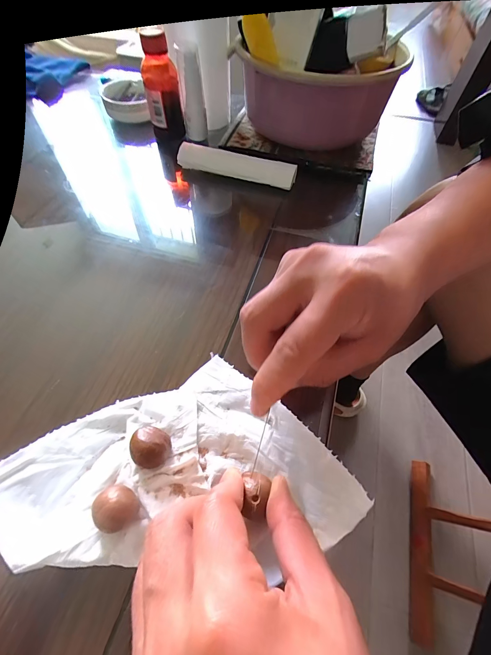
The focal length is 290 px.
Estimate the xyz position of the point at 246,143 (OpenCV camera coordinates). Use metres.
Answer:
(0.002, -0.249, 0.393)

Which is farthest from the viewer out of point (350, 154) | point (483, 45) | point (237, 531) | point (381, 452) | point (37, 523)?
point (483, 45)

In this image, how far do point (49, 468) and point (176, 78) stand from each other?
437 millimetres

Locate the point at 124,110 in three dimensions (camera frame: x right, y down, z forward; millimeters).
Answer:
(-170, -305, 408)

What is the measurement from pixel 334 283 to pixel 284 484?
11.7cm

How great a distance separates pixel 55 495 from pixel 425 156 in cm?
203.3

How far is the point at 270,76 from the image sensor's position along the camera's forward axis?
0.32 metres

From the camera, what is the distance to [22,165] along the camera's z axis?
68.05 inches

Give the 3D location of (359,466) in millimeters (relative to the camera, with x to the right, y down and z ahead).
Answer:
(263, 321, 669)

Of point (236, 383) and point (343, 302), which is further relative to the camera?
point (236, 383)

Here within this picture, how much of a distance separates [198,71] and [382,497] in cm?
82.2

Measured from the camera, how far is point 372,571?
583mm

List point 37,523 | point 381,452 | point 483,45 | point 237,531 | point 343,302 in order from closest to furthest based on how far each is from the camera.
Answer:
point 237,531 < point 343,302 < point 37,523 < point 381,452 < point 483,45

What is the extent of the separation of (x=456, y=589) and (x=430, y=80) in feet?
9.00

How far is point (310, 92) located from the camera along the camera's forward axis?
314 millimetres

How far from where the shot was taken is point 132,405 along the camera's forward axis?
20.6 cm

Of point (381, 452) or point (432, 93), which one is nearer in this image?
point (381, 452)

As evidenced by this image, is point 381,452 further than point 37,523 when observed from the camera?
Yes

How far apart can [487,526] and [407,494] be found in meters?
0.14

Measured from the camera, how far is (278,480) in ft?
0.56

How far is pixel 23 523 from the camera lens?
16.5cm

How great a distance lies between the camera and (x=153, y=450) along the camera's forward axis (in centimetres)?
17.6

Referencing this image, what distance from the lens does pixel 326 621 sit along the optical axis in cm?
10.8
